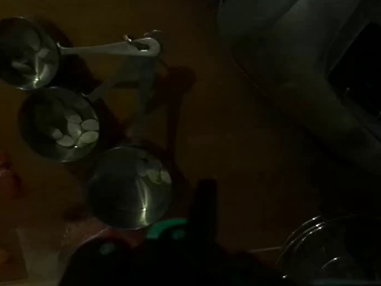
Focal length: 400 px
3D dist the surface at (269, 208) to the measuring cups at (34, 123) - 25.5 centimetres
sensor-to-measuring cups at (34, 123) distance - 40.2 centimetres
the surface at (293, 29) vs the surface at (132, 146) nearer - The surface at (293, 29)
nearest pick (the surface at (227, 13), the surface at (269, 208)) - The surface at (227, 13)
larger camera distance the surface at (300, 225) or the surface at (2, 52) - The surface at (300, 225)
viewer distance to the surface at (60, 151) - 41.1 centimetres
